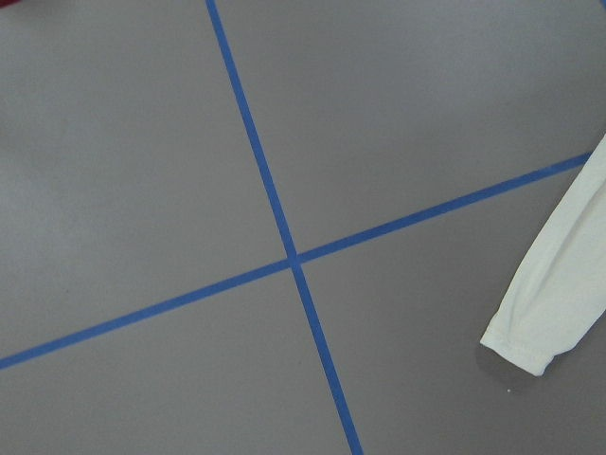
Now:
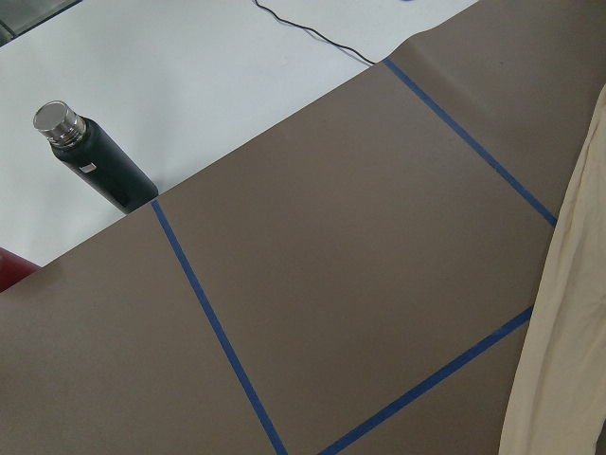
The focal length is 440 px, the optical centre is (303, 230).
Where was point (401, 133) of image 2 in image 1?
out of view
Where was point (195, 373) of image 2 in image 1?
[207, 140]
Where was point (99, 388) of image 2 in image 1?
[100, 132]
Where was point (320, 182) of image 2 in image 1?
out of view
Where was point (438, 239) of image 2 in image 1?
[511, 60]
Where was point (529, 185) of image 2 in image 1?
out of view
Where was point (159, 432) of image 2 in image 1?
[159, 189]
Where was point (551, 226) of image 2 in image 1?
out of view
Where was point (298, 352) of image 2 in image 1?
[325, 142]
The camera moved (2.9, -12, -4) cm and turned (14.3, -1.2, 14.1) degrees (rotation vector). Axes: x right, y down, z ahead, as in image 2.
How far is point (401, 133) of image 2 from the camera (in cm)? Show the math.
In image 1: out of view, so can't triangulate
Estimated depth ≈ 60.6 cm
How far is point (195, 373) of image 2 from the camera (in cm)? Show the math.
In image 1: (207, 140)
Lens distortion: small
Corrected for the turn = (207, 140) rotated by (-14.3, 1.2, -14.1) degrees = (212, 275)
Disparity in y = 275 - 373 = -98 px
Pixels from centre = 275 - 230 = 45 px
Depth = (focal length * move down - pixels from centre * move ahead) / disparity = (440 * (-12) - 45 * (-4)) / (-98) = (-5280 - (-180)) / (-98) = -5100 / (-98) = 52.0 cm
